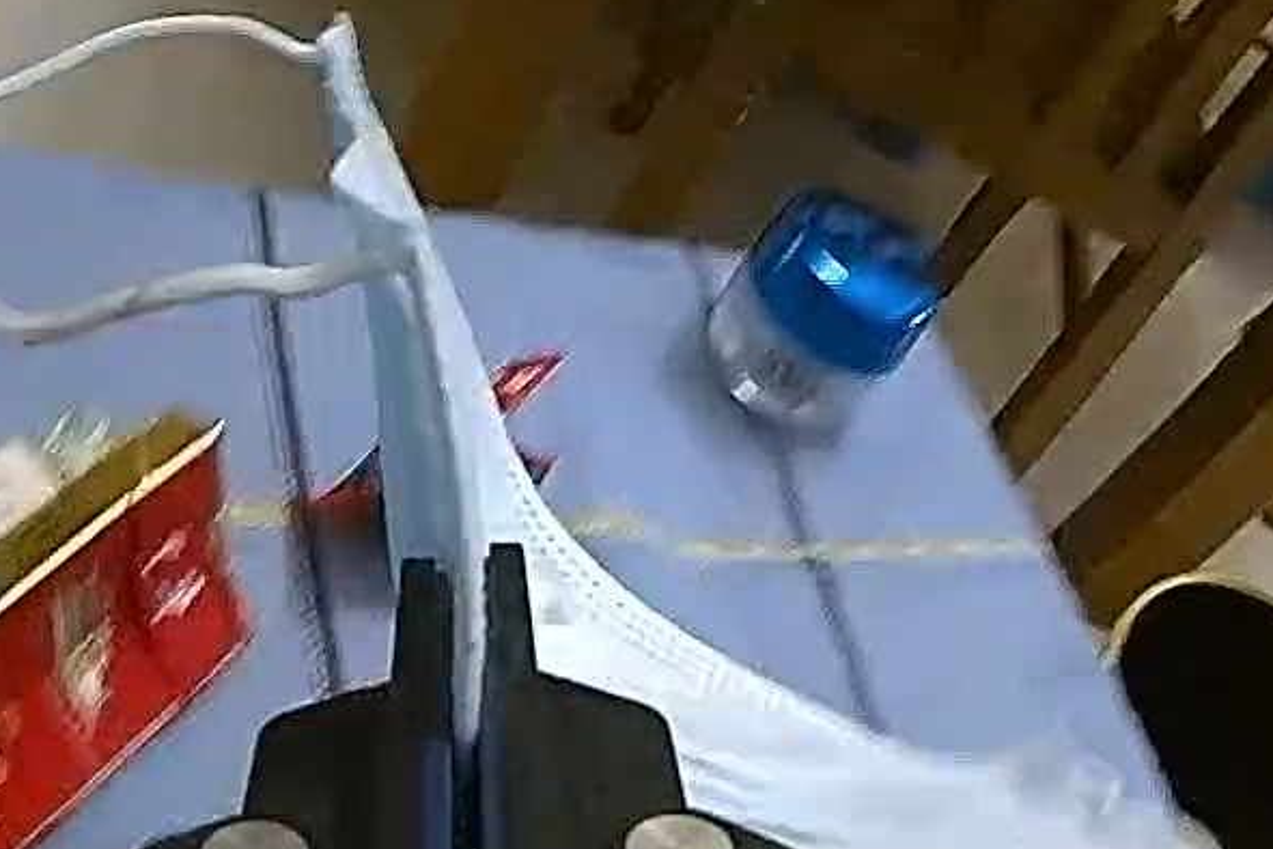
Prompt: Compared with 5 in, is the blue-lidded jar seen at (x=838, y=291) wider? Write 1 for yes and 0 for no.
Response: 0

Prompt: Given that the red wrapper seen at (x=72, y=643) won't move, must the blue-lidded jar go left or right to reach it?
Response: left

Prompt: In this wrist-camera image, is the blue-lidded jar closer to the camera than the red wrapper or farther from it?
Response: farther

